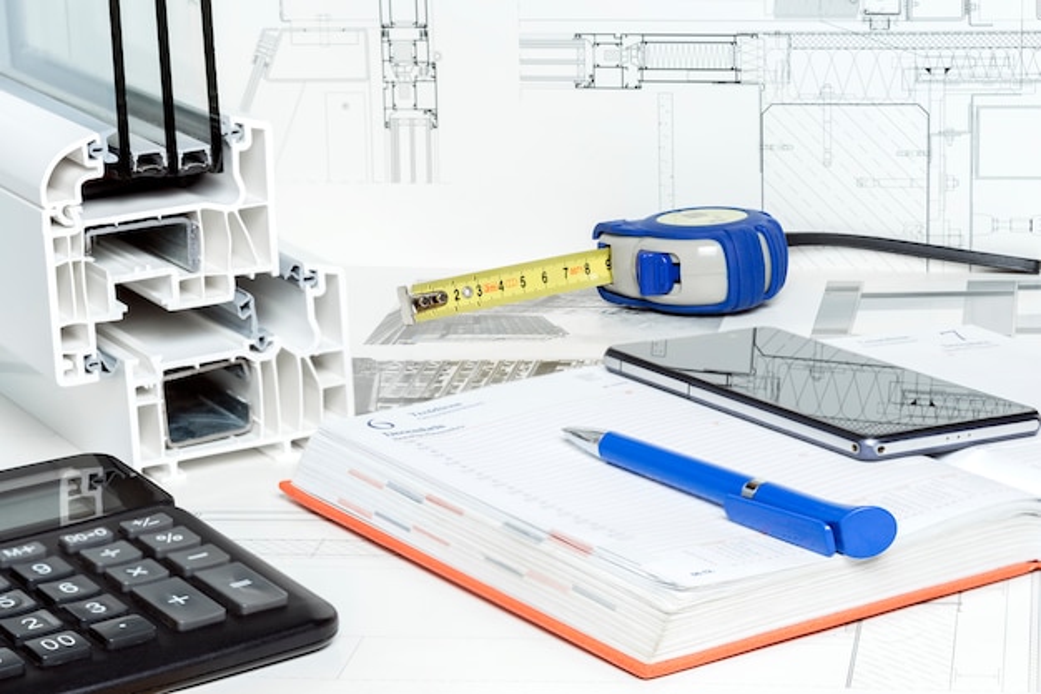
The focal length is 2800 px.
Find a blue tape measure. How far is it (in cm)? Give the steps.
Location: (636, 268)
Edge pixels: (399, 298), (785, 248)
Span in the image = sqrt((785 - 399)^2 + (298 - 248)^2) = 389 px
Real span ≈ 16.9 cm
Distance from the camera = focal length * real span / span in the image = 2800 * 16.9 / 389 = 121.6 cm
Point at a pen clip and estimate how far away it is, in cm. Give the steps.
Location: (782, 525)
Edge pixels: (724, 503), (833, 543)
Span in the image = sqrt((833 - 724)^2 + (543 - 503)^2) = 116 px
Real span ≈ 3.6 cm
Distance from the camera = focal length * real span / span in the image = 2800 * 3.6 / 116 = 86.9 cm
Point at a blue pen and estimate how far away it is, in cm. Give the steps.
Location: (750, 498)
Edge pixels: (564, 431), (887, 545)
Span in the image = sqrt((887 - 564)^2 + (545 - 431)^2) = 343 px
Real span ≈ 10.5 cm
Distance from the camera = focal length * real span / span in the image = 2800 * 10.5 / 343 = 85.7 cm
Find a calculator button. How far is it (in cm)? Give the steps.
Location: (180, 604)
Edge pixels: (135, 588), (223, 619)
Span in the image = sqrt((223 - 135)^2 + (619 - 588)^2) = 93 px
Real span ≈ 2.8 cm
Distance from the camera = focal length * real span / span in the image = 2800 * 2.8 / 93 = 84.3 cm
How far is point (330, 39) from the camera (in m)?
1.364
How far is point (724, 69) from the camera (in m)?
1.323
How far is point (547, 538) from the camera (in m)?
0.861
